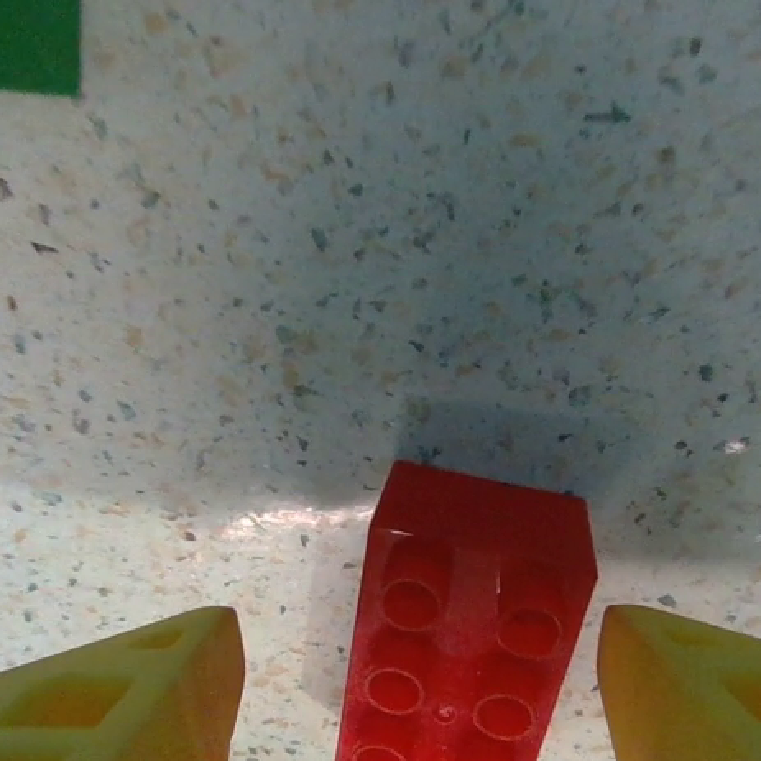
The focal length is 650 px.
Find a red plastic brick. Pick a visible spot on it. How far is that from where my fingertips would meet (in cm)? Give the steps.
Where the fingertips would meet: at (419, 640), depth ≈ 9.3 cm
Red plastic brick: at (479, 579), depth ≈ 8.8 cm
Ahead = object depth − fingertip depth = 8.8 − 9.3 = -0.5 cm
Right of the fingertips ≈ 0.8 cm
Down from the fingertips ≈ -1.0 cm
Distance = √(ahead² + right² + down²) = √((-0.5)² + 0.8² + (-1.0)²) = 1.4 cm
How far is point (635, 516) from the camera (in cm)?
10.1
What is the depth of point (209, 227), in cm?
9.5
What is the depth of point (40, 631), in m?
0.13
